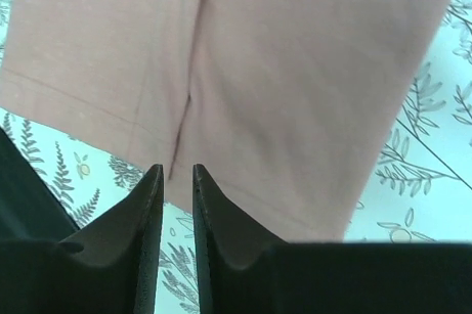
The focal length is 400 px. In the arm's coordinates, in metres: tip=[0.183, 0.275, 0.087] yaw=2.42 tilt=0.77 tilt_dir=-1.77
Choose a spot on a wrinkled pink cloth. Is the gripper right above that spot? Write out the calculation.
Wrinkled pink cloth: pixel (233, 21)
Spot straight below the gripper: (238, 129)
Gap right in the image ~ -0.004 m
Gap up in the image ~ 0.055 m
Image right, in the arm's axes = (cos(yaw), sin(yaw)) = (cos(2.42), sin(2.42)) = (-0.751, 0.661)
Image up, in the arm's axes = (-sin(yaw), cos(yaw)) = (-0.661, -0.751)
Move = gap right * image right + gap up * image up = -0.004 * (-0.751, 0.661) + 0.055 * (-0.661, -0.751) = (-0.033, -0.044) m
New position = tip + move = (0.183, 0.275) + (-0.033, -0.044) = (0.150, 0.231) m
Distance to move = sqrt((-0.033)**2 + (-0.044)**2) = 0.055 m
Lined up (within 0.02 m)? 0.055 >= 0.02, so no
